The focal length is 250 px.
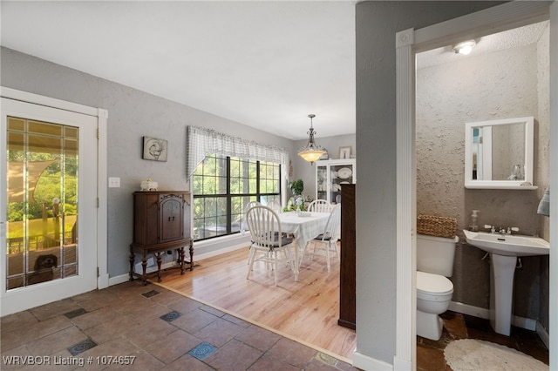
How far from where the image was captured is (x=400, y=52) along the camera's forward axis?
1.46 metres

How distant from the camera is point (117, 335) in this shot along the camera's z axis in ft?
6.36

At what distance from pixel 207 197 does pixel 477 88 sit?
3834 millimetres

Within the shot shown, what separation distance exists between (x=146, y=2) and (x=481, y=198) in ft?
10.3

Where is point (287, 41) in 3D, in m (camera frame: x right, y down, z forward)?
(0.07, -1.23, 2.11)

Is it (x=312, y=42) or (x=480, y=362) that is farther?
(x=312, y=42)

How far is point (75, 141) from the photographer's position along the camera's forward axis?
266 cm

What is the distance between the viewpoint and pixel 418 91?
2529mm

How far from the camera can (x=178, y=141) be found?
12.0 ft

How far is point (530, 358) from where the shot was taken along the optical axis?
1701mm

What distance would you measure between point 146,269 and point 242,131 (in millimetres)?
2807

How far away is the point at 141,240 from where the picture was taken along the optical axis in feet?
9.78

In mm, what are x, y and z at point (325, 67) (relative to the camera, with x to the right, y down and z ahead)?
(482, -1221, 2557)

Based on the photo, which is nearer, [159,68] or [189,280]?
[159,68]

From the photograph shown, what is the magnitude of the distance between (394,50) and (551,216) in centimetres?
119

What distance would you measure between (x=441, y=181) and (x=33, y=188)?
3982 millimetres

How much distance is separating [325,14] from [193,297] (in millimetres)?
2835

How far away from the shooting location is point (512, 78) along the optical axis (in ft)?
7.07

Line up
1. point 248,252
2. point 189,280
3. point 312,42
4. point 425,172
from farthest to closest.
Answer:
point 248,252, point 189,280, point 425,172, point 312,42

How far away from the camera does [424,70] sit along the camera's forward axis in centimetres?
252

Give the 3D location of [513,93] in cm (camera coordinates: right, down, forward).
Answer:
(204, -80, 216)

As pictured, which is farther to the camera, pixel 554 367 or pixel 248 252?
pixel 248 252

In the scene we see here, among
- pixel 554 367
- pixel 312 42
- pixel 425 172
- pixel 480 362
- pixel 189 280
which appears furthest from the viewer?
pixel 189 280
